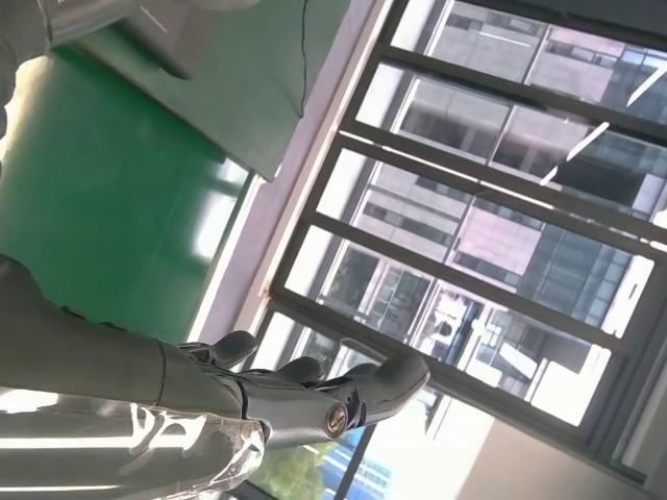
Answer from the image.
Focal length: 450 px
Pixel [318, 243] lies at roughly 302 centimetres from the camera.
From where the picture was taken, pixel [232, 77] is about 59 centimetres away.
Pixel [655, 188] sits 258 centimetres from the camera.
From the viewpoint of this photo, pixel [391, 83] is 310 centimetres away.
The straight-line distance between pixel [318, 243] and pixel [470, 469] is 161 centimetres.
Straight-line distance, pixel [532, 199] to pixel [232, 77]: 253 centimetres.
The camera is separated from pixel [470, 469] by 248 centimetres.
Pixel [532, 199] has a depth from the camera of 275 centimetres.
